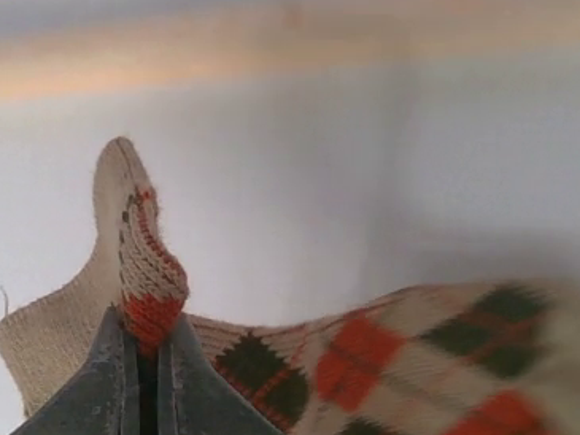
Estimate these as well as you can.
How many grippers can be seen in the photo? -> Just one.
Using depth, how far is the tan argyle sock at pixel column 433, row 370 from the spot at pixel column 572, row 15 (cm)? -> 13.8 cm
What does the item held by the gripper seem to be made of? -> It seems to be made of knitted fabric.
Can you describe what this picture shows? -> A dark gripper is pinching up a fold of a tan knitted item with red and dark green diamonds, which lies on a pale surface with a blurry tan strip behind it.
